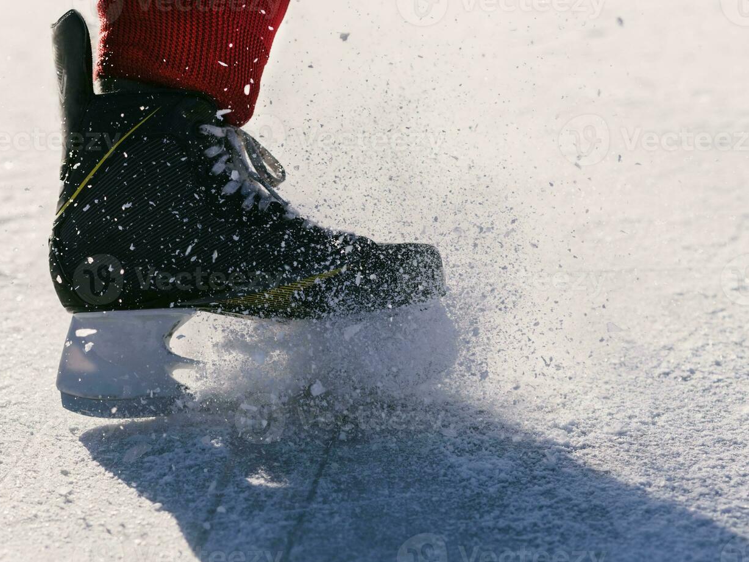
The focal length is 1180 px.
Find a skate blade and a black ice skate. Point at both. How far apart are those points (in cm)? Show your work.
Skate blade: pixel (123, 363), depth ≈ 89.7 cm
Black ice skate: pixel (186, 236), depth ≈ 89.4 cm
Offset in the image plane ≈ 10.8 cm
Depth offset = 89.7 − 89.4 = 0.3 cm
Total distance = √(offset in the image plane² + depth offset²) = √(10.8² + 0.3²) = 10.8 cm
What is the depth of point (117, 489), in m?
0.805
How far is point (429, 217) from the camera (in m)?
1.057
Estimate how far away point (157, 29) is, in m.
0.881
